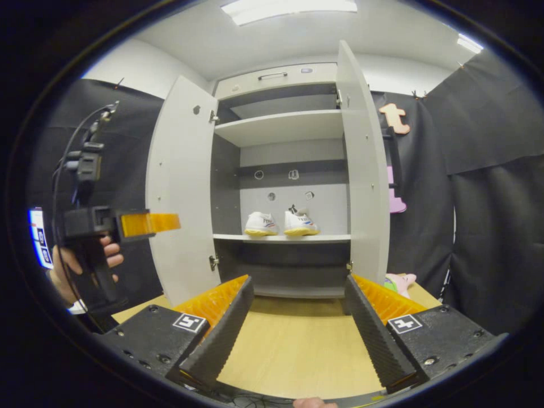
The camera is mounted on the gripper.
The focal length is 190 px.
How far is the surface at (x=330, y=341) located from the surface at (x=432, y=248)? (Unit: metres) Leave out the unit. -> 0.932
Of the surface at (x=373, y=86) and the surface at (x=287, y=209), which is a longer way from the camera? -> surface at (x=373, y=86)
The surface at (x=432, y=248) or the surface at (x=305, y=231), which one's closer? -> surface at (x=305, y=231)
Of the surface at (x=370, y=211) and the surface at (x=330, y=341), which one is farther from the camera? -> surface at (x=330, y=341)
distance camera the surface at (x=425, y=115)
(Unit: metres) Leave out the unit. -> 0.799
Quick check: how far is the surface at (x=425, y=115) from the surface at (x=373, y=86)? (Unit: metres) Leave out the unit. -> 0.473
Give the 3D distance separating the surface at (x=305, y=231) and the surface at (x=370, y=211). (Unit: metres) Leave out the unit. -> 0.260
